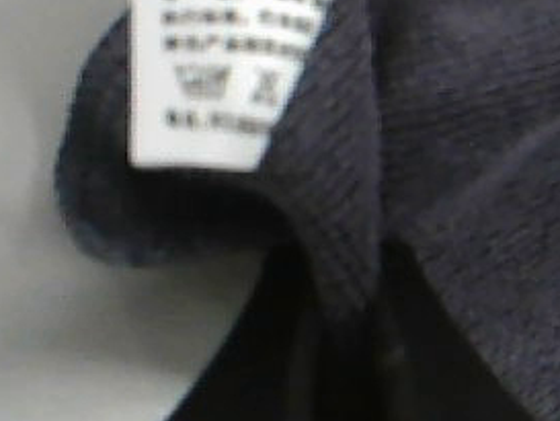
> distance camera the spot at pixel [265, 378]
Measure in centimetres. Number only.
9.0
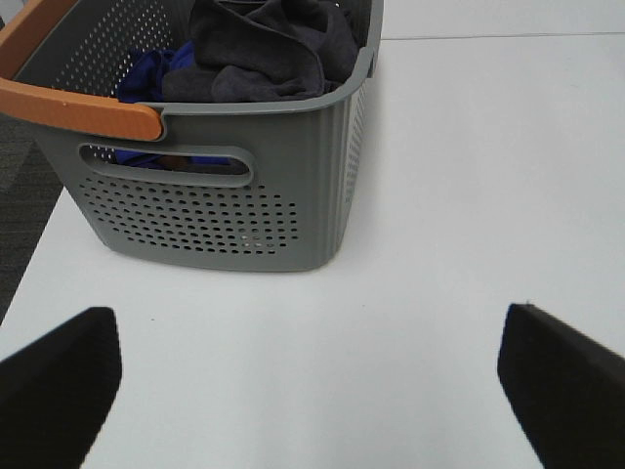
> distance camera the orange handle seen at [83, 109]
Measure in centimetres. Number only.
29.4
